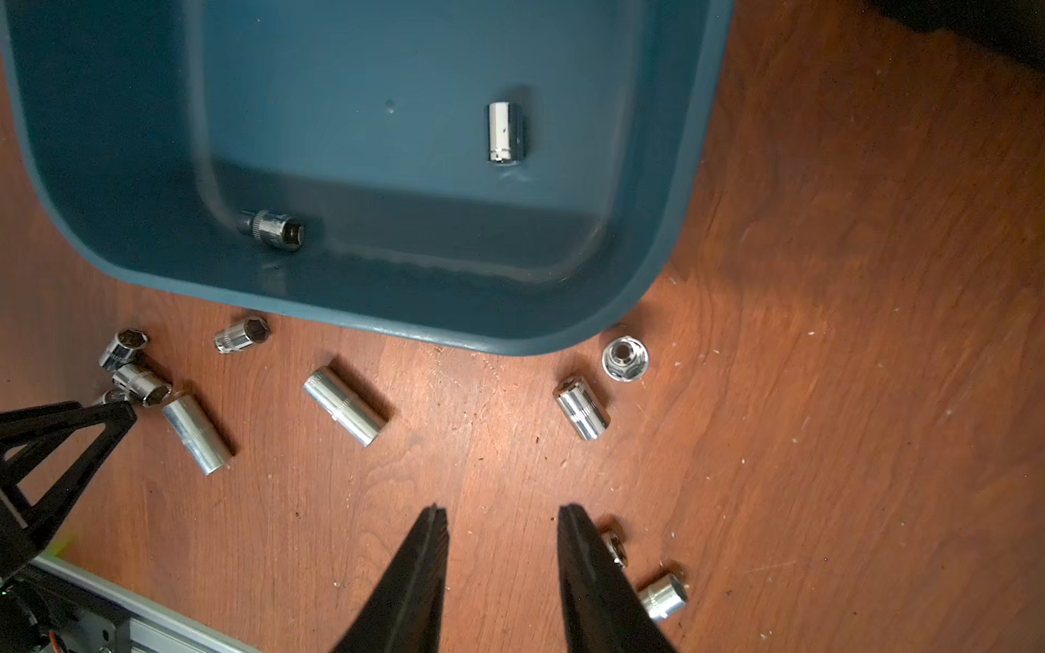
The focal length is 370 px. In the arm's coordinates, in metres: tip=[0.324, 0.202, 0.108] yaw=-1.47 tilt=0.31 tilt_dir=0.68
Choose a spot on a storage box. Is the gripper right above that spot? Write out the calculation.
Storage box: at (678, 171)
Spot straight below the gripper: (544, 388)
Gap right in the picture ≈ 0.040 m
Gap up in the picture ≈ 0.086 m
Picture right, in the arm's axes = (cos(yaw), sin(yaw)) = (cos(-1.47), sin(-1.47)) = (0.101, -0.995)
Picture up, in the arm's axes = (-sin(yaw), cos(yaw)) = (0.995, 0.101)
Move = gap right × picture right + gap up × picture up = 0.040 × (0.101, -0.995) + 0.086 × (0.995, 0.101) = (0.090, -0.031) m
Goal = tip + move = (0.324, 0.202) + (0.090, -0.031) = (0.414, 0.171) m
Length of the move = √(0.090² + (-0.031)²) = 0.095 m
Lined up (within 0.02 m)? 0.095 ≥ 0.02, so no
